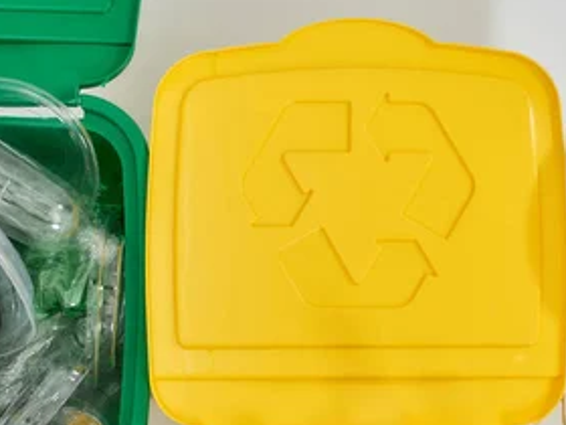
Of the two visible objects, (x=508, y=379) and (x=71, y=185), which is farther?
(x=71, y=185)

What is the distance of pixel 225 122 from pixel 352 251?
0.61ft

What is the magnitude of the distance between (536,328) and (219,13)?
1.89ft

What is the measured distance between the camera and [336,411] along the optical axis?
841 mm

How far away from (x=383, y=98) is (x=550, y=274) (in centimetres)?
24

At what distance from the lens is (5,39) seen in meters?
0.96

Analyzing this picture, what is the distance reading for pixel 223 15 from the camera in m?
1.13

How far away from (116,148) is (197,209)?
14 centimetres

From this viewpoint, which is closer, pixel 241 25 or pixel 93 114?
pixel 93 114

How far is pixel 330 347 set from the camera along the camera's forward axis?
2.77ft

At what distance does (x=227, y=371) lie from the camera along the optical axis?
85 cm

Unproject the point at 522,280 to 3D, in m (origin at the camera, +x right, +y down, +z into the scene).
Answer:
(0.24, 0.07, 0.84)

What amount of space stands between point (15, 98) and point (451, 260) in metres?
0.50

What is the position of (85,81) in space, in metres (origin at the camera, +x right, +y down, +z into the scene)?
(-0.21, -0.14, 0.94)

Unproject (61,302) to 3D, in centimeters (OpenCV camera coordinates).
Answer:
(-24, 10, 96)

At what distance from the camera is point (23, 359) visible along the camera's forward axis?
36.0 inches

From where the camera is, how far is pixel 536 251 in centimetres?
85

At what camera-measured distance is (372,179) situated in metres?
0.86

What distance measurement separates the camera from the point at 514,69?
2.89ft

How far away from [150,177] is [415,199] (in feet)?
0.87
